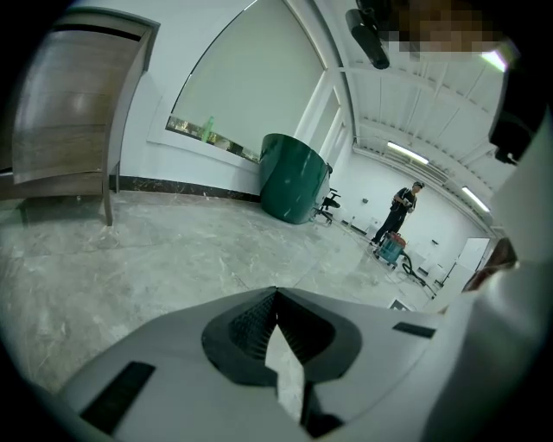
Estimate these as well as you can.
pixel (332, 210) vs pixel (304, 227) farther: pixel (332, 210)
pixel (232, 182) depth from viewpoint (meters): 1.24
straight-line distance pixel (372, 286) to pixel (304, 227) (meters): 0.90
pixel (352, 158) z-depth (meters): 4.08
pixel (215, 204)-pixel (372, 286) closer to camera: pixel (372, 286)
